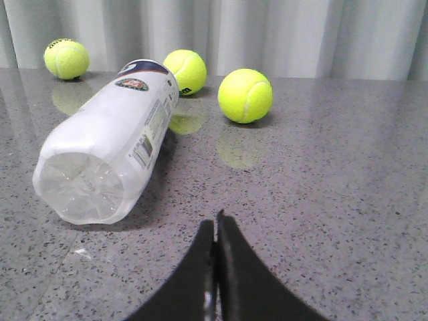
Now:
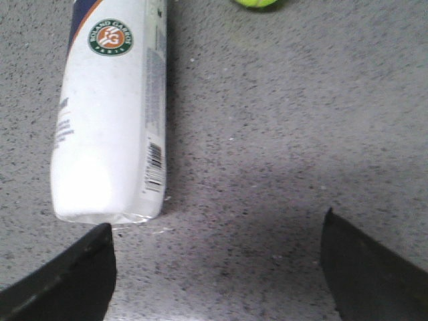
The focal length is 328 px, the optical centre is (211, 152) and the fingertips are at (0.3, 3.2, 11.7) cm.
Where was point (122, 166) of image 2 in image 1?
[118, 128]
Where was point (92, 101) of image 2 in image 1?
[108, 100]
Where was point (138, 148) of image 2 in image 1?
[135, 126]
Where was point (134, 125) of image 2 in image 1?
[136, 116]
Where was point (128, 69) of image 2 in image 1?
[140, 96]
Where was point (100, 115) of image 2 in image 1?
[111, 104]
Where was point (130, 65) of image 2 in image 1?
[142, 96]
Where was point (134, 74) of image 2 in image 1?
[143, 100]
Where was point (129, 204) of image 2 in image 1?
[114, 152]
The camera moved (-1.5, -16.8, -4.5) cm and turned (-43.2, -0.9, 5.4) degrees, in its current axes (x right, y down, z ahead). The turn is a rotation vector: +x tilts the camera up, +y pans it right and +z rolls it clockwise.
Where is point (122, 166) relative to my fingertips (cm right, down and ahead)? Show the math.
Match in image 1: (118, 128)
Lens distortion: small
Without the rotation = (118, 128) rotated by (43.2, 0.9, -5.4) degrees = (65, -186)
Parallax in y = -186 - 166 = -352 px
Pixels from centre = -186 - 152 = -338 px
Depth = (focal length · move down - pixels from centre · move ahead) / parallax = (328 · (-16.8) - (-338) · (-4.5)) / (-352) = (-5510.4 - 1521) / (-352) = -7031.4 / (-352) = 20.0 cm
Right of the camera = (x - centre x) · depth / focal length = (122 - 211) · 20.0 / 328 = -5.4 cm
Down from the camera = (y - centre y) · depth / focal length = (166 - 152) · 20.0 / 328 = 0.9 cm
Offset = (right, down, depth) - fingertips = (-5.4, 0.9, 20.0) - (0.3, 3.2, 11.7) = (-5.7, -2.3, 8.3) cm
Would the fingertips close on that exact spot? no
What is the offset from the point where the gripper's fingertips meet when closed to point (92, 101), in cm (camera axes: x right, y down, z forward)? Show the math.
Match in image 1: (108, 100)
Lens distortion: small
Without the rotation = (108, 100) rotated by (43.2, 0.9, -5.4) degrees = (32, -247)
Parallax in y = -247 - 101 = -348 px
Pixels from centre = -247 - 152 = -399 px
Depth = (focal length · move down - pixels from centre · move ahead) / parallax = (328 · (-16.8) - (-399) · (-4.5)) / (-348) = (-5510.4 - 1795.5) / (-348) = -7305.9 / (-348) = 21.0 cm
Right of the camera = (x - centre x) · depth / focal length = (92 - 211) · 21.0 / 328 = -7.6 cm
Down from the camera = (y - centre y) · depth / focal length = (101 - 152) · 21.0 / 328 = -3.3 cm
Offset = (right, down, depth) - fingertips = (-7.6, -3.3, 21.0) - (0.3, 3.2, 11.7) = (-7.9, -6.5, 9.3) cm
Would the fingertips close on that exact spot? no
